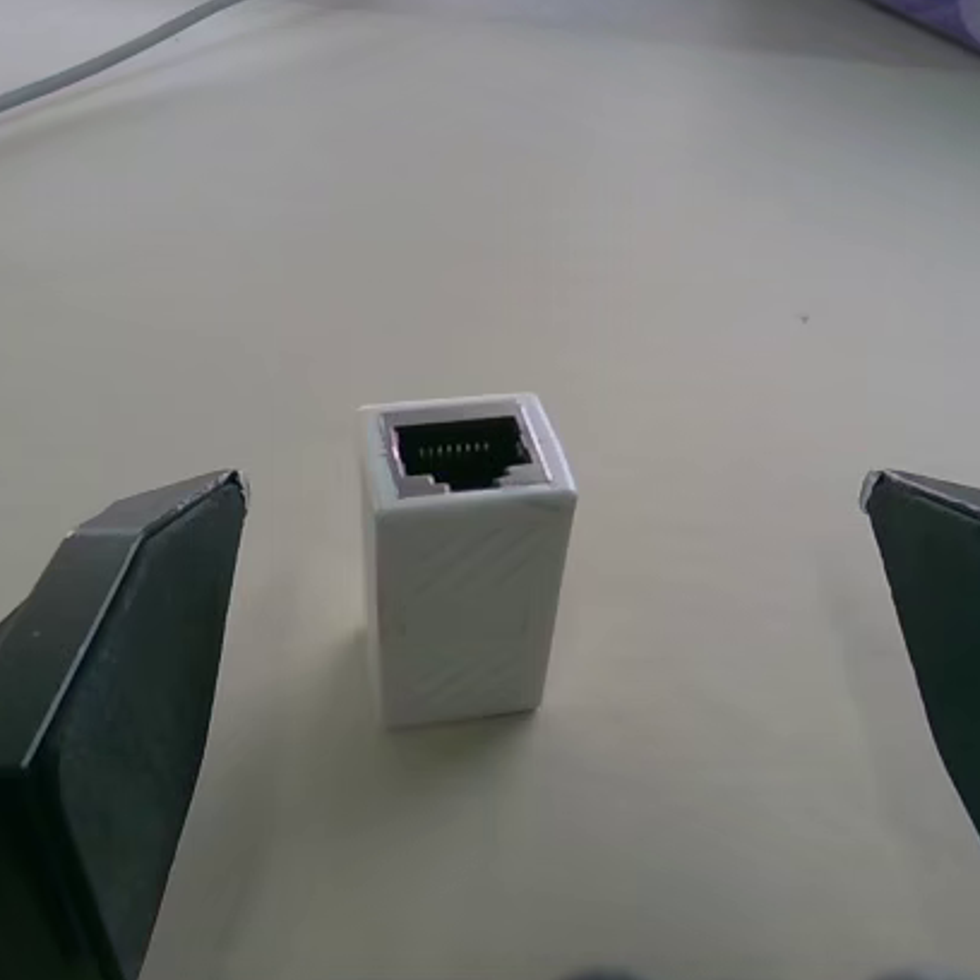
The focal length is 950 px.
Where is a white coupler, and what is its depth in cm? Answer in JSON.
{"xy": [464, 560], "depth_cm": 10.3}
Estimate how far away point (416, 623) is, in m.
0.107
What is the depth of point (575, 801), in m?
0.112
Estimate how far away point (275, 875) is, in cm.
10.1
